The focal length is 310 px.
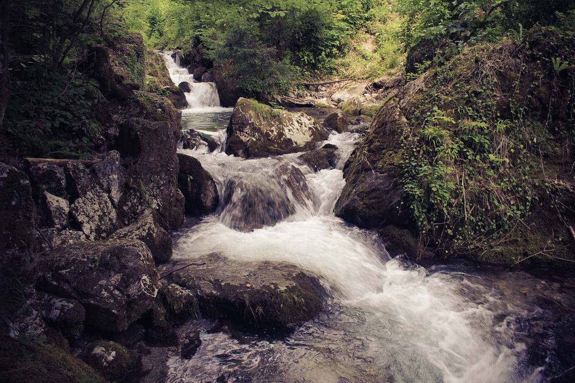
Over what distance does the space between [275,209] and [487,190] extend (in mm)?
4118

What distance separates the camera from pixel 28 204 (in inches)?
106

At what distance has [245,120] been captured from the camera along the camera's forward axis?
368 inches

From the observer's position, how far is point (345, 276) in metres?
4.96

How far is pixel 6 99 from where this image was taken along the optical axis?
129 inches

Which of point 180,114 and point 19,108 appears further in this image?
point 180,114

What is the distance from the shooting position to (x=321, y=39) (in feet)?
65.7

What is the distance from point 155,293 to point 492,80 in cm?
663

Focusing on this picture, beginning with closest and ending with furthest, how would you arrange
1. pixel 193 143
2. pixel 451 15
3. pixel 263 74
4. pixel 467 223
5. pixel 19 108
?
pixel 19 108
pixel 467 223
pixel 451 15
pixel 193 143
pixel 263 74

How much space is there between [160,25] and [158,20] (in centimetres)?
75

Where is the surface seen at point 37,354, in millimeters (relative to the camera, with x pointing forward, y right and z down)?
(2154, -1741, 1137)

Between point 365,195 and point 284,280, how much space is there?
274 cm

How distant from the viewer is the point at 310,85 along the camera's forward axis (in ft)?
63.1

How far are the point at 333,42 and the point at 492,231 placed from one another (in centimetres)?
1809

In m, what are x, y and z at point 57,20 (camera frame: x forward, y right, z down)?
(4.54, -3.37, -2.51)

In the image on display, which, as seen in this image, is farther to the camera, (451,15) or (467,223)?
(451,15)

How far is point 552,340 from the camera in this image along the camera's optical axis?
143 inches

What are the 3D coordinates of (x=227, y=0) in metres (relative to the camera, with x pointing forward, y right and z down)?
(4.54, -0.87, -2.80)

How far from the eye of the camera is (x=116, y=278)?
3.34 metres

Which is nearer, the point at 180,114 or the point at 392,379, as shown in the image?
the point at 392,379

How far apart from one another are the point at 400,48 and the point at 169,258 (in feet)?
43.0

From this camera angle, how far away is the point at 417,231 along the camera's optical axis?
219 inches

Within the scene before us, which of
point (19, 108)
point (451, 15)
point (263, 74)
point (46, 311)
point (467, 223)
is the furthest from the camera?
point (263, 74)
